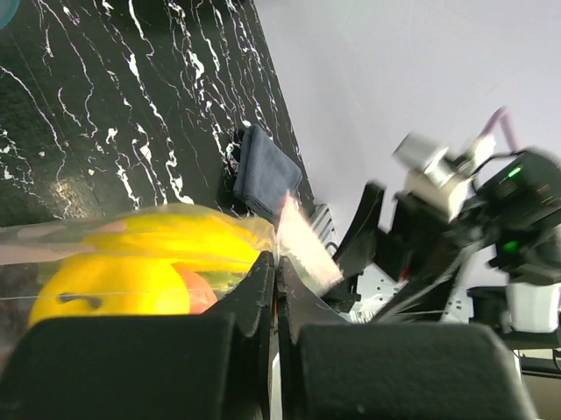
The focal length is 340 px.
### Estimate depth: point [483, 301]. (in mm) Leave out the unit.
530

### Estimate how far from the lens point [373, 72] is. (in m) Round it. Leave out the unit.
0.72

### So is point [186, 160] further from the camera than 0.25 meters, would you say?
Yep.

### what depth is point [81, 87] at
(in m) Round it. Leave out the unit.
0.36

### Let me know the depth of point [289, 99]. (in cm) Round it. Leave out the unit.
81

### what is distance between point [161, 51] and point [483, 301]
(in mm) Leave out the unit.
607

